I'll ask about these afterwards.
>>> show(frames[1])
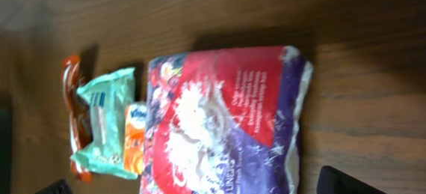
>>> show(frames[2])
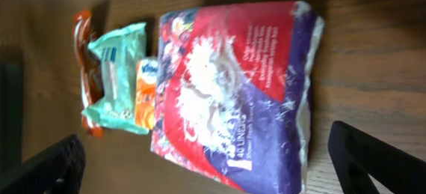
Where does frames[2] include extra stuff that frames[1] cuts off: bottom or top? Bottom
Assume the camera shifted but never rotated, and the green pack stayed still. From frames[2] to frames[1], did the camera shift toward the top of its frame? Yes
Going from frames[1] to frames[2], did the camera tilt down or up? Down
